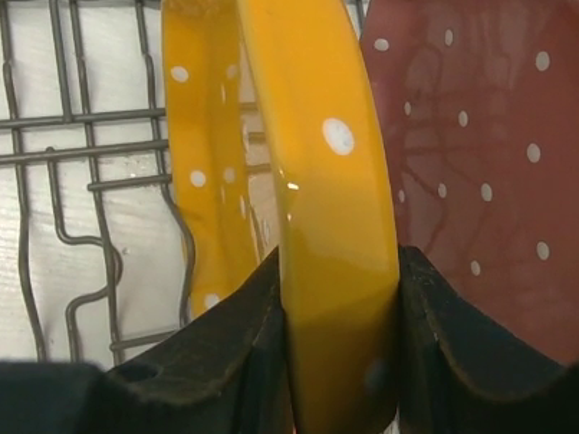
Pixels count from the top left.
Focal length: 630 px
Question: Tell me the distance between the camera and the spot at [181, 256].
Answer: 29.6cm

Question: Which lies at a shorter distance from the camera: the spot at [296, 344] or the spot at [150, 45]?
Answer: The spot at [296, 344]

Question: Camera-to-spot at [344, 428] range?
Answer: 11.1cm

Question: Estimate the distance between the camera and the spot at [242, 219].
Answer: 23.8cm

